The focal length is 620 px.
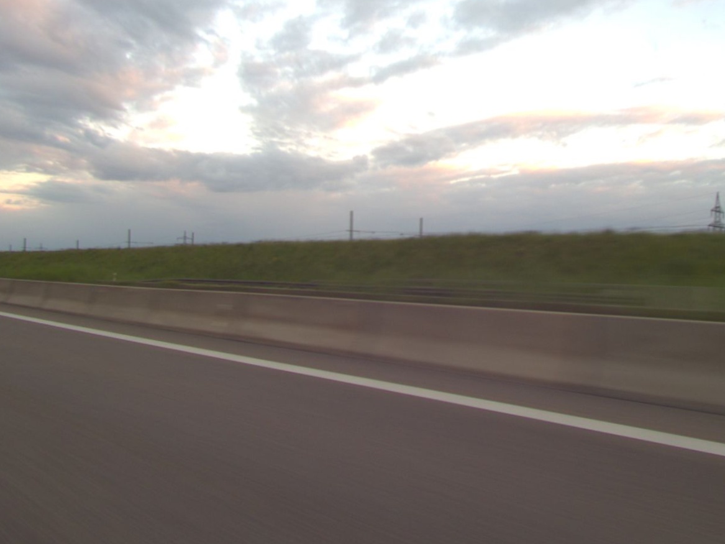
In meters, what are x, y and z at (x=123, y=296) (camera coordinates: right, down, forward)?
(-5.69, 0.57, 15.57)

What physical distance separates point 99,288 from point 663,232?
26.8 metres

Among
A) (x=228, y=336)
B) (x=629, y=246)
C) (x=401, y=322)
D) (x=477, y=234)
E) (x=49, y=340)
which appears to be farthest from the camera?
(x=477, y=234)

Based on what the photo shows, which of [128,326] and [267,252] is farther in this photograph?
[267,252]

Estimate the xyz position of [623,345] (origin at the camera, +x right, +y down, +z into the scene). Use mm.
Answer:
(2786, 771, 6399)

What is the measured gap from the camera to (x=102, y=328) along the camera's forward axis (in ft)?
47.6

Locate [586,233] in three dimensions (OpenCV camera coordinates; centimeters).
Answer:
(1286, -213, 3437)

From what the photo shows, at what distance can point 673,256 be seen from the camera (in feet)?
92.4

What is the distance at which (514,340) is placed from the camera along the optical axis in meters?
7.38

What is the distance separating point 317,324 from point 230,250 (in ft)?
168

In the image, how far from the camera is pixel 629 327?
20.9ft

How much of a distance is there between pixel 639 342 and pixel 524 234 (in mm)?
32852

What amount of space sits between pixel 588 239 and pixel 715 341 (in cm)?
2928

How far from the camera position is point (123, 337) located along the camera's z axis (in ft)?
42.3

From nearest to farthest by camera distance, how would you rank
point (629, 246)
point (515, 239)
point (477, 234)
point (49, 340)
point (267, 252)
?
point (49, 340) < point (629, 246) < point (515, 239) < point (477, 234) < point (267, 252)

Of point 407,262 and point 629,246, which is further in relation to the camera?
point 407,262

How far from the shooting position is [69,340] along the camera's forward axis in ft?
40.7

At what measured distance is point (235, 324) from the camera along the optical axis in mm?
11808

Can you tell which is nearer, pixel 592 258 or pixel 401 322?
pixel 401 322

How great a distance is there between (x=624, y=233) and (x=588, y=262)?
4760mm

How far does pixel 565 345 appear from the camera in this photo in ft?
22.4

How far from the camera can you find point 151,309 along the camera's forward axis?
14.4m

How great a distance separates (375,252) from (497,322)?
37469 mm
